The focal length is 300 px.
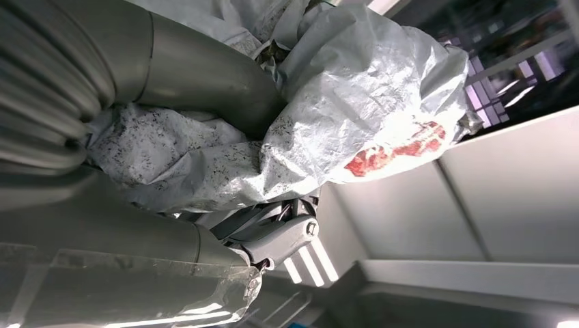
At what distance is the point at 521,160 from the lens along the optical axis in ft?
8.662

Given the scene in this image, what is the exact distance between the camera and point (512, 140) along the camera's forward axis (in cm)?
261.6

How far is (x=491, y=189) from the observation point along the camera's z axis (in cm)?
293.6

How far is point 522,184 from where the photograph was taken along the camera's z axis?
107.75 inches

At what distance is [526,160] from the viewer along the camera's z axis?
262.4cm

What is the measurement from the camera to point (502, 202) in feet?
9.585
